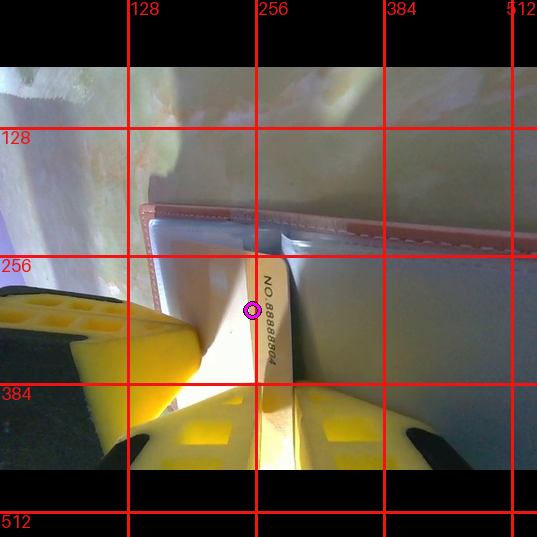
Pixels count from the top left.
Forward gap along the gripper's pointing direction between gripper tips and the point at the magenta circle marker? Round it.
The point at the magenta circle marker is 1cm ahead.
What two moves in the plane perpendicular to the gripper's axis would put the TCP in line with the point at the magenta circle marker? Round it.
Move 1cm to the left and 2cm up.
